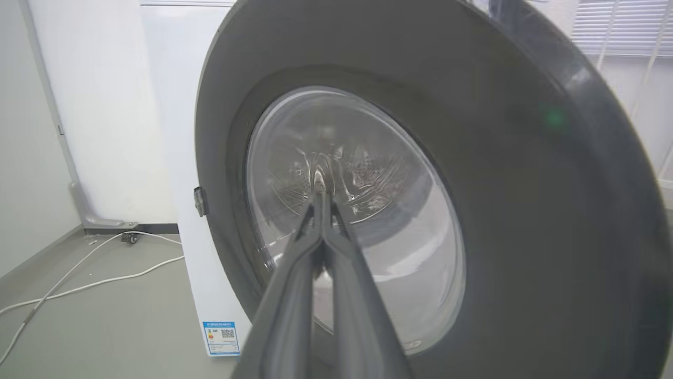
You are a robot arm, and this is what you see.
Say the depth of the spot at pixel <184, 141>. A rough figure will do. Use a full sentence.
The camera sees the spot at pixel <184, 141> at a depth of 407 mm.
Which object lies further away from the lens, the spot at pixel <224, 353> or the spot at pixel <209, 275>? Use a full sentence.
Of the spot at pixel <224, 353> and the spot at pixel <209, 275>, the one sitting further away is the spot at pixel <224, 353>.
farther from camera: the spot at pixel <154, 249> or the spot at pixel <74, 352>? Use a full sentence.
Comparing how far the spot at pixel <154, 249> and the spot at pixel <74, 352> are from the camera, the farther is the spot at pixel <154, 249>.
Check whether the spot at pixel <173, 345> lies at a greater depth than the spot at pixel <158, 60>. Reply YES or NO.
YES
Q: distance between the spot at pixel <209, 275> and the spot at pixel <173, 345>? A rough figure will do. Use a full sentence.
The 3D distance between the spot at pixel <209, 275> and the spot at pixel <173, 345> comes to 323 mm.
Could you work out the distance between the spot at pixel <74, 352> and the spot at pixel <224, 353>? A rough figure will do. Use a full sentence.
The segment joining the spot at pixel <74, 352> and the spot at pixel <224, 353> has a length of 402 mm.
